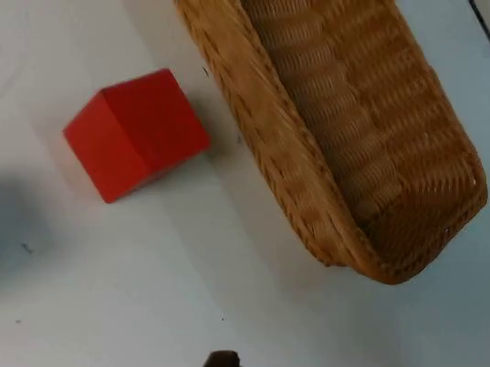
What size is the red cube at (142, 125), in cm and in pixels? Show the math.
Actual span ~ 6.8 cm
Endpoints: (80, 162), (187, 100)
Span in pixels = sqrt((187 - 80)**2 + (162 - 100)**2) = 124 px
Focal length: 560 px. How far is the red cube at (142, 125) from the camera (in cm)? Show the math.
Distance from the camera = focal length * actual span / span in pixels = 560 * 6.8 / 124 = 30.7 cm
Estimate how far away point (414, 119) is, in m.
0.47
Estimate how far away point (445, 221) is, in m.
0.41
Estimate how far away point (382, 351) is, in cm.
42.0
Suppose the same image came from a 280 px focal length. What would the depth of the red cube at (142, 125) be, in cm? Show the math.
Distance from the camera = focal length * actual span / span in pixels = 280 * 6.8 / 124 = 15.4 cm
